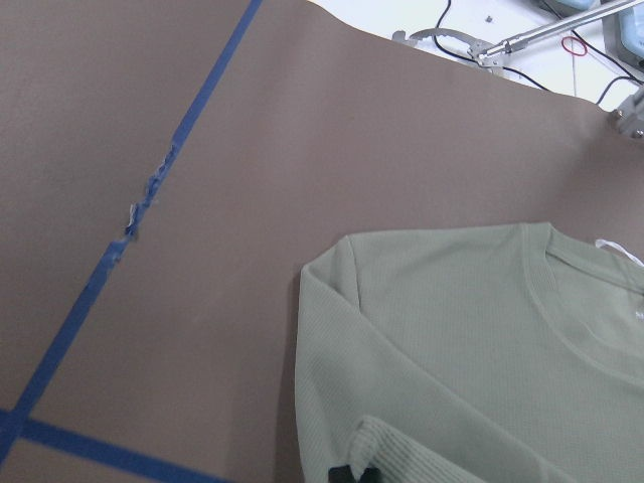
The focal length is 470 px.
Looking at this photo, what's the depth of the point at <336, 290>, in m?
0.314 m

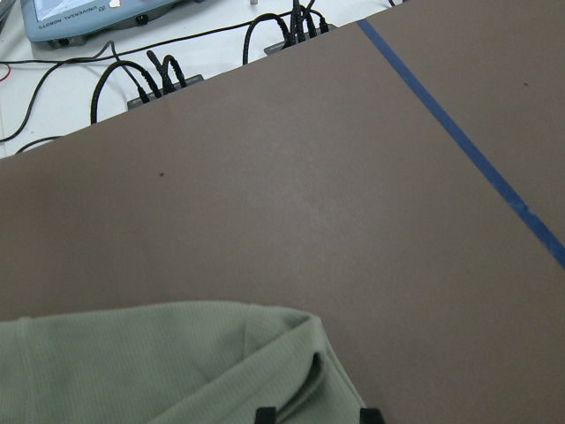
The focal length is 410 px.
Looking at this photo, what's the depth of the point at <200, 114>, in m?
0.341 m

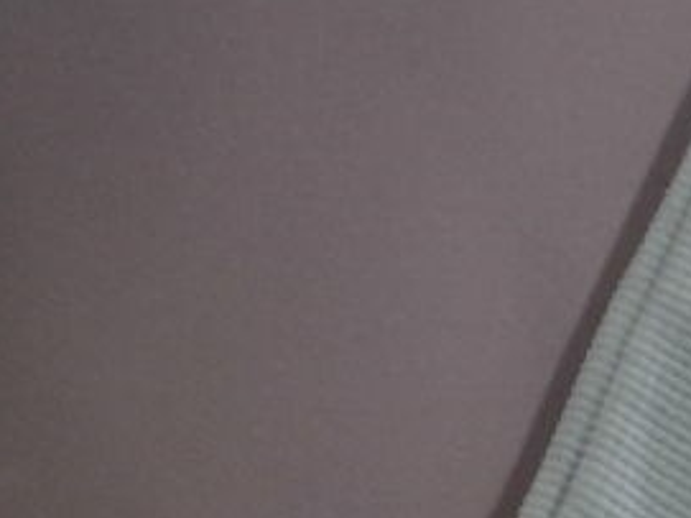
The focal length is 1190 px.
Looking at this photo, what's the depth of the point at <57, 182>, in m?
0.175 m

